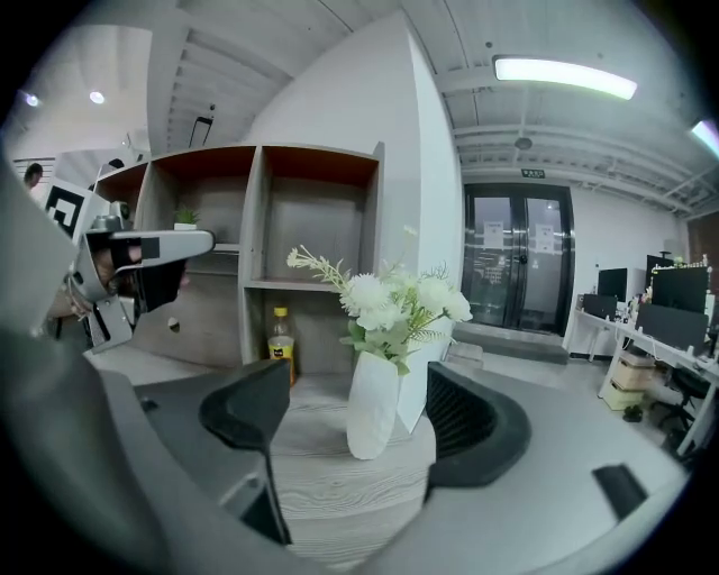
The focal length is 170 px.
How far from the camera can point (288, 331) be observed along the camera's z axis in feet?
1.205

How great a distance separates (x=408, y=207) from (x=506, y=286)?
9.198ft

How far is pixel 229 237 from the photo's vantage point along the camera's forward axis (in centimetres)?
36.9

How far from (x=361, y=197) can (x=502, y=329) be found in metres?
2.912

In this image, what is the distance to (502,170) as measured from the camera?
1.769 m

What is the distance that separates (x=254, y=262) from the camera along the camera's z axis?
1.055 feet

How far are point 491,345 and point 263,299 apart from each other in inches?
115.24

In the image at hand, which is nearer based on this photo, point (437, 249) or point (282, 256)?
point (282, 256)

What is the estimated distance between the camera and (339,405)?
343 mm

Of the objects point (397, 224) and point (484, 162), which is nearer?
point (397, 224)

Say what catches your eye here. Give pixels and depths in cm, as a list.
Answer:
- yellow-capped bottle (281, 341): 35.0 cm

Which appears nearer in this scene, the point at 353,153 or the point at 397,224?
the point at 353,153

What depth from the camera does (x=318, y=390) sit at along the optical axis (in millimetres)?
388

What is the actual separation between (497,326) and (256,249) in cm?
316.4

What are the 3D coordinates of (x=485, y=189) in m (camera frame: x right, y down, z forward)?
(2.127, -1.597, 2.262)

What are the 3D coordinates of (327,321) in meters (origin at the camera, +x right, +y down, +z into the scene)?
(-0.090, 0.105, 0.453)

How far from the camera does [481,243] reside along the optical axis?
2.381 metres

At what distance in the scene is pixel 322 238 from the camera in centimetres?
43.0
